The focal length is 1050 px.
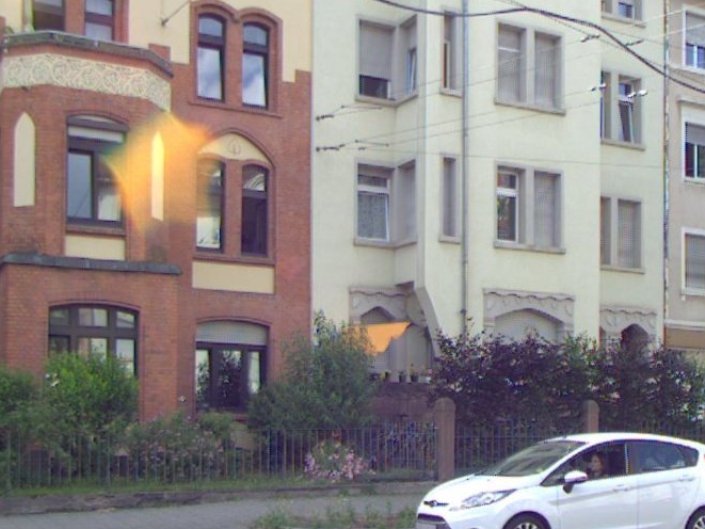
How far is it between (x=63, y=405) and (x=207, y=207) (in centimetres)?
1364

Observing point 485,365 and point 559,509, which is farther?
point 485,365

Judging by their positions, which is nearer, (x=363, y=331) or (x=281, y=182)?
(x=363, y=331)

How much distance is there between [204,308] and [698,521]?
47.5ft

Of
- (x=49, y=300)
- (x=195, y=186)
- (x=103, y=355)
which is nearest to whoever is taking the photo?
(x=103, y=355)

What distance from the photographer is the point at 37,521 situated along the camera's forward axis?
48.8ft

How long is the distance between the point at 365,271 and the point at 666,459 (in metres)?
14.6

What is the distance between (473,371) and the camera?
20448 mm

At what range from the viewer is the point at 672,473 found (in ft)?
39.4

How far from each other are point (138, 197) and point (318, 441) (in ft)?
19.9

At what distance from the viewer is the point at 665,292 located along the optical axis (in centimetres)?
3068

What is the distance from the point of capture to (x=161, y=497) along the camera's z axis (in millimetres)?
17215

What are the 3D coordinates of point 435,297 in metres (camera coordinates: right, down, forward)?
(2.01, 0.77, 25.28)

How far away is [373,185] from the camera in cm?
2712

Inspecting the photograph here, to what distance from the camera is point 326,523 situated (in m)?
14.5

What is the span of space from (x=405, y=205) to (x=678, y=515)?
15.3 m

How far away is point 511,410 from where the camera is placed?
2092 centimetres

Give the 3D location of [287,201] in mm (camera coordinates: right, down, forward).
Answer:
(-1537, -1431, 25565)

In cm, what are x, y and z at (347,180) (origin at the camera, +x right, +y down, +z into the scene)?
(-10, -194, 2618)

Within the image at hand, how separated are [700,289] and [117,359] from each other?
18.7 m

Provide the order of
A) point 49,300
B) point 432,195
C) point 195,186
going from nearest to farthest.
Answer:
point 49,300 → point 432,195 → point 195,186

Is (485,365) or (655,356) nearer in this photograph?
(485,365)

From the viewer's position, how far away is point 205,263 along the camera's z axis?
24.6 metres
